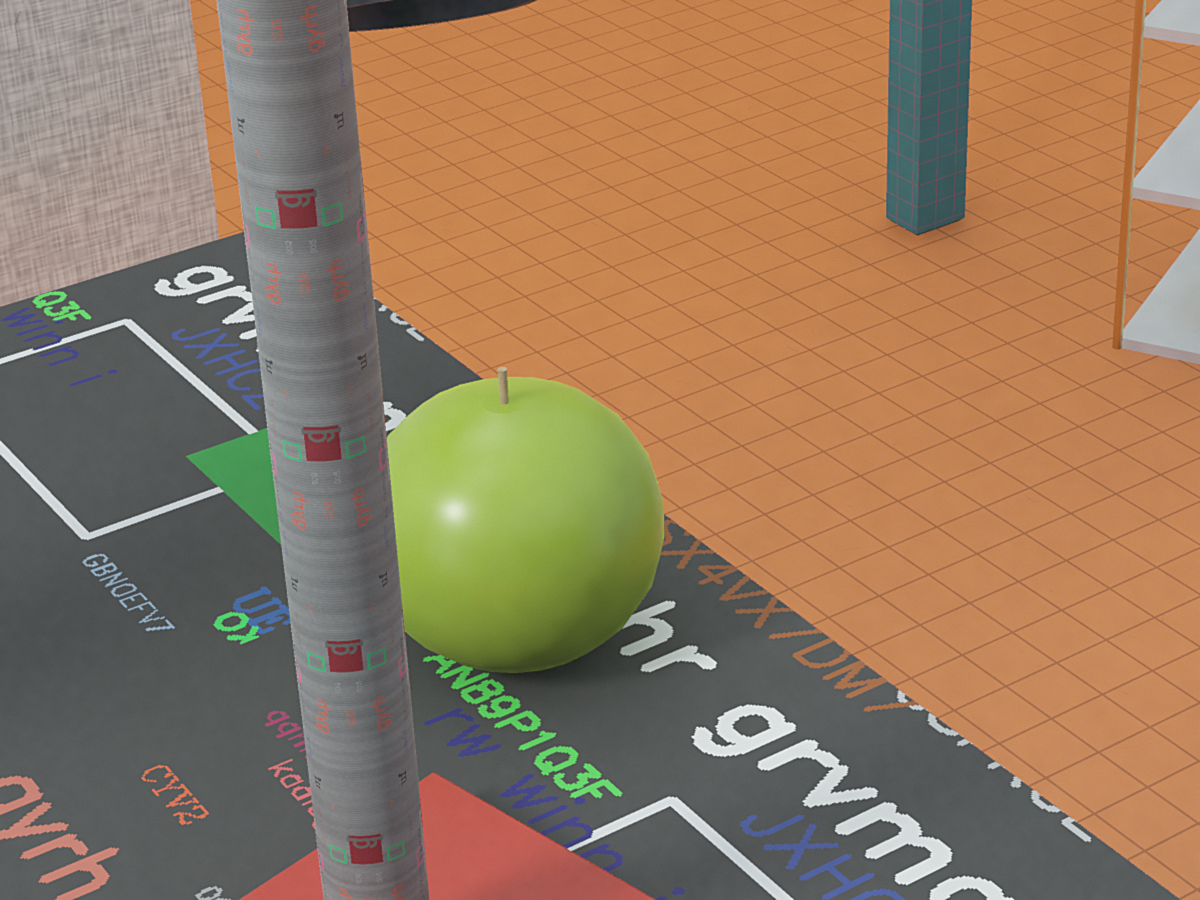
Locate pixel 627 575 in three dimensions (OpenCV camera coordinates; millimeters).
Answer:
(7, 34, 717)

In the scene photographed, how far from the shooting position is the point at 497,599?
704mm

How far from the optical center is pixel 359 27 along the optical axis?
88.1 centimetres

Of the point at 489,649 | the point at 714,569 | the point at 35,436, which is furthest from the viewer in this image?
the point at 35,436

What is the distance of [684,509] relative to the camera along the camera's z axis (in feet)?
6.937

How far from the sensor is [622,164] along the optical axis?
2.670 m

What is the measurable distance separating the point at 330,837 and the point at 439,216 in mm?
2022

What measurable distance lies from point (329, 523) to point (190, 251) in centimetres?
45.6

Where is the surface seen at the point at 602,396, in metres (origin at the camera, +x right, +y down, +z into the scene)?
(0.002, -0.045, 2.273)

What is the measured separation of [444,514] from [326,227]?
201 mm

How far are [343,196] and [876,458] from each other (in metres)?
1.682

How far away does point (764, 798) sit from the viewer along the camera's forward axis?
69.5 centimetres

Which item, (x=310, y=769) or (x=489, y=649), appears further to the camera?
(x=489, y=649)

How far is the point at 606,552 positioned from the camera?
27.92 inches

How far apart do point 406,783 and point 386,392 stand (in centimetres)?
31.6

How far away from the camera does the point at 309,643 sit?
22.11 inches

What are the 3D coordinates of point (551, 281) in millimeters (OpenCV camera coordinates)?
(-44, -154, 2459)

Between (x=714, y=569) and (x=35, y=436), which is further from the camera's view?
(x=35, y=436)

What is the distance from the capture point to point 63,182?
103.2 centimetres

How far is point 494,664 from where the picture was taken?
0.724 meters

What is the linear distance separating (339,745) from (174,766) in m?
0.156

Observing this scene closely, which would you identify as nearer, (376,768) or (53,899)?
(376,768)

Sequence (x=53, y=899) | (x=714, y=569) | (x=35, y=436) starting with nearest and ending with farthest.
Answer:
1. (x=53, y=899)
2. (x=714, y=569)
3. (x=35, y=436)
